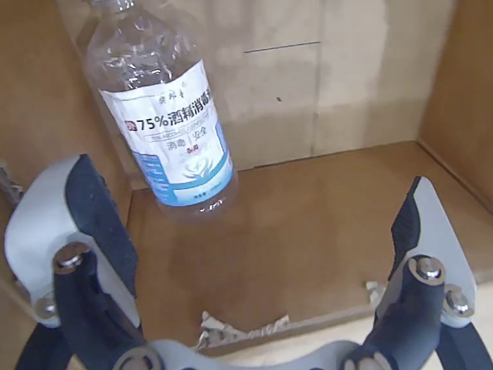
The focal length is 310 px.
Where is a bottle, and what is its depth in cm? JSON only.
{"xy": [145, 65], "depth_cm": 16.7}
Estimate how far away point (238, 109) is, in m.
0.262
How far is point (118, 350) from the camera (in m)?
0.066
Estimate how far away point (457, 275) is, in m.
0.086
